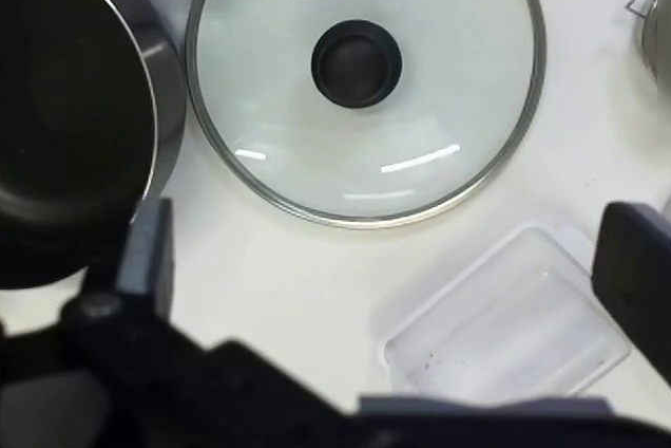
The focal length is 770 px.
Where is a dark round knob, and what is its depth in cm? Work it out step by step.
Pixel: (355, 57)
Edge pixels: (311, 64), (401, 64)
Apparent span = 401 - 311 = 90 px
Physical span: about 5.9 cm
Depth = focal length * physical span / apparent span = 770 * 5.9 / 90 = 50.5 cm
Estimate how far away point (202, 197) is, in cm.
61.6
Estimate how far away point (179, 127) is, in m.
0.545
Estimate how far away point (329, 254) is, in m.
0.601
